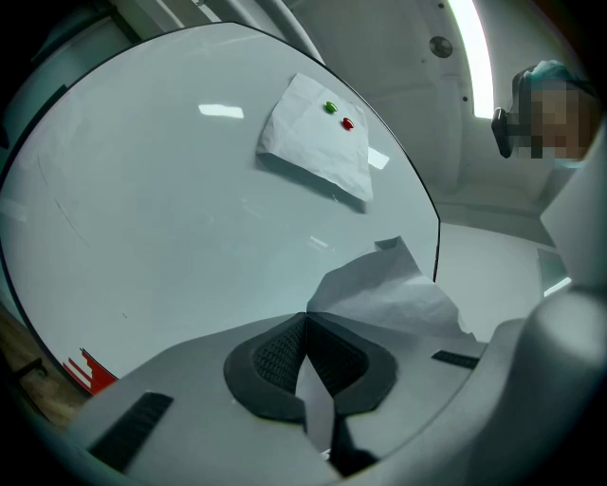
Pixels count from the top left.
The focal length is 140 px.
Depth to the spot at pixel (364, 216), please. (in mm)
242
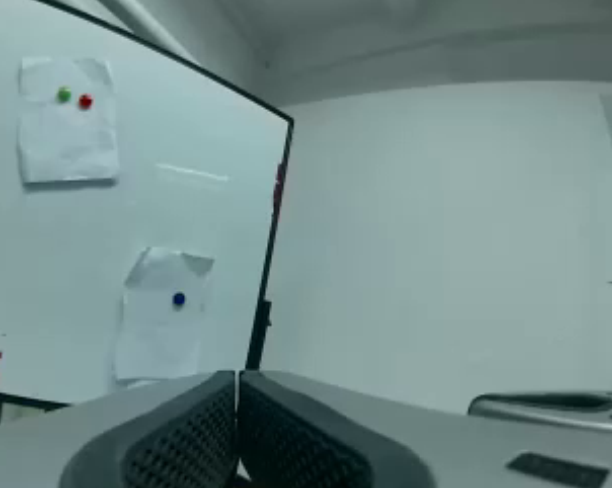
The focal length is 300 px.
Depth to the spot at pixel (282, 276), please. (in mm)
1817
